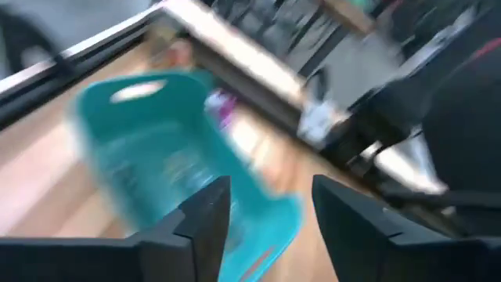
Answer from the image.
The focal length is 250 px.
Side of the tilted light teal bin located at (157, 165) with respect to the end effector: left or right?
Left.

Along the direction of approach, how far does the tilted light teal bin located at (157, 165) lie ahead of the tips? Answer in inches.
Approximately 6.2 inches.

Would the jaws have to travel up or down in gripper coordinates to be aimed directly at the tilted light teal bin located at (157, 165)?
Down.

